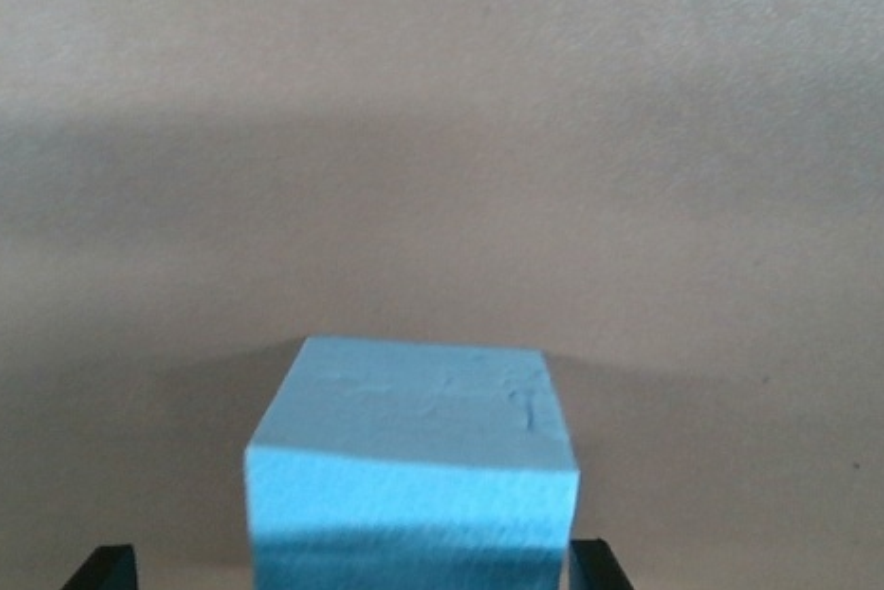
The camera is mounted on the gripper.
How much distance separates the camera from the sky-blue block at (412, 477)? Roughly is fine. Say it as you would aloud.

five inches

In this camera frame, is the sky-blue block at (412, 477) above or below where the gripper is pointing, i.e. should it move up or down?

up

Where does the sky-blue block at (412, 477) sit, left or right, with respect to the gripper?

right

